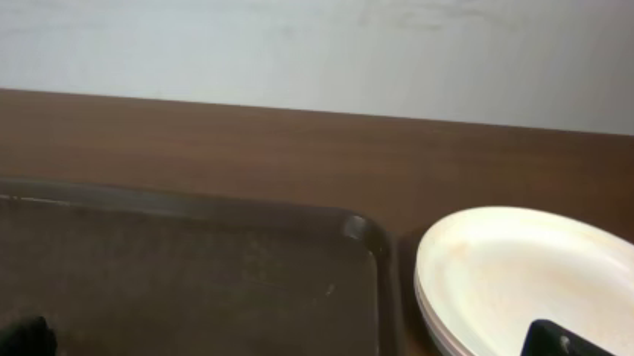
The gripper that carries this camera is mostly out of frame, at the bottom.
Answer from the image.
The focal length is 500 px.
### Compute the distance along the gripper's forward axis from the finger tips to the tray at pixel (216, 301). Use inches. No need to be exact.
8 in.

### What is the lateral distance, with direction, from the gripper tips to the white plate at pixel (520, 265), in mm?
Something like 174 mm to the right.

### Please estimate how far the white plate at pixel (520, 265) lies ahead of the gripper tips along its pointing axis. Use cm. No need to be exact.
Estimated 23 cm.

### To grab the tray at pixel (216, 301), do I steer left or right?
Left, I think.

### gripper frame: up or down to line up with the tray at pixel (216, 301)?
Move down.

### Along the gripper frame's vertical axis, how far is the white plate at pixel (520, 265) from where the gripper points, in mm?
The gripper should go 150 mm down.

